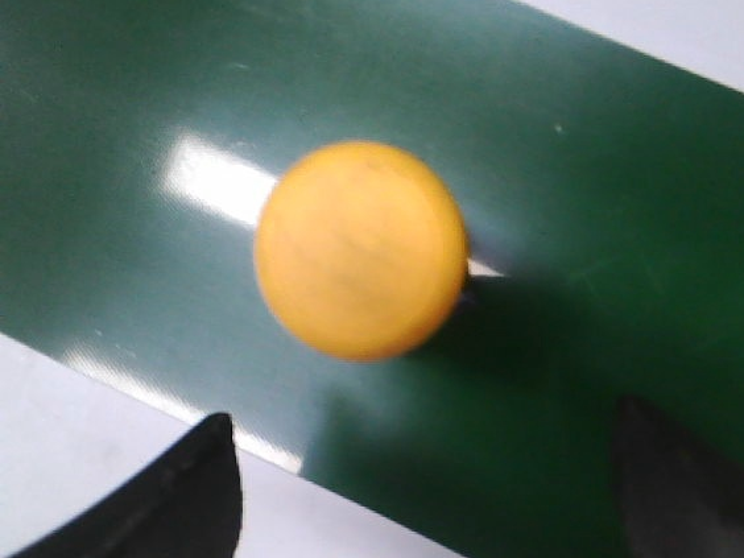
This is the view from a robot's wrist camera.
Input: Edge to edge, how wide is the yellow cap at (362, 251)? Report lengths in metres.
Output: The yellow cap at (362, 251): about 0.034 metres.
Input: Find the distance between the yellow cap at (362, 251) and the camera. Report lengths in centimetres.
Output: Approximately 9.7 centimetres.
